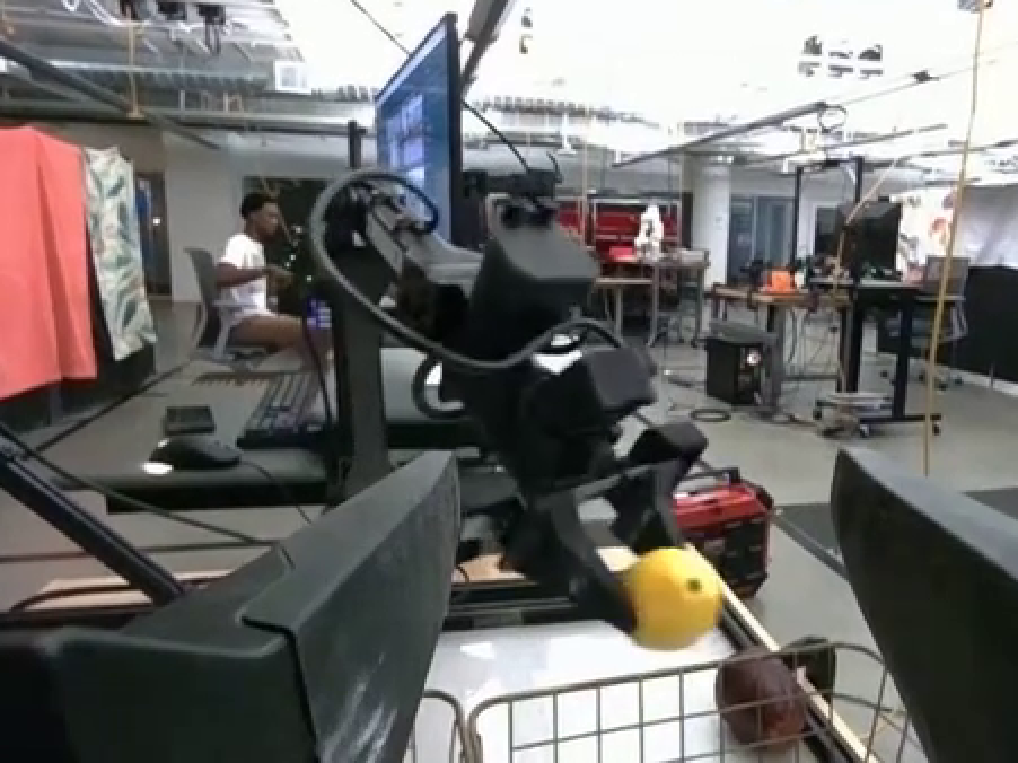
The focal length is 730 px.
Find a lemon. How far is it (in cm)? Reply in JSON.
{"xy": [671, 581], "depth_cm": 38.8}
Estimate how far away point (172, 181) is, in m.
5.511
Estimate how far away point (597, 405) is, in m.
0.411
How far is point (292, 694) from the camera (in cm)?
5.8
